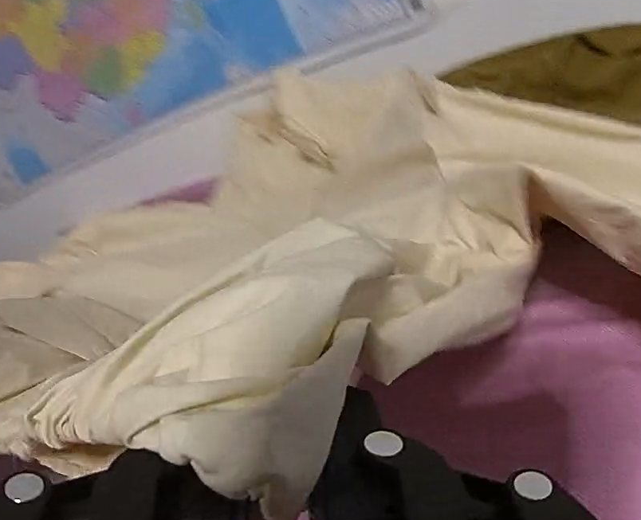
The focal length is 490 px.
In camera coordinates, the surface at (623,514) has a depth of 16 centimetres.
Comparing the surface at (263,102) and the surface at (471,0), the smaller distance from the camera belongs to the surface at (471,0).
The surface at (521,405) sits 23 centimetres from the camera.
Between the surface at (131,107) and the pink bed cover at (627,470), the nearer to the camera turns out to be the pink bed cover at (627,470).
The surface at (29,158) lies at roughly 78 centimetres from the camera.
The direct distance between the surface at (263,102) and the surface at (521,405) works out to 48 centimetres.
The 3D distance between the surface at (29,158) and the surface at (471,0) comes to 78 centimetres.
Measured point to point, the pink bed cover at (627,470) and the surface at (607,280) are 12 centimetres apart.
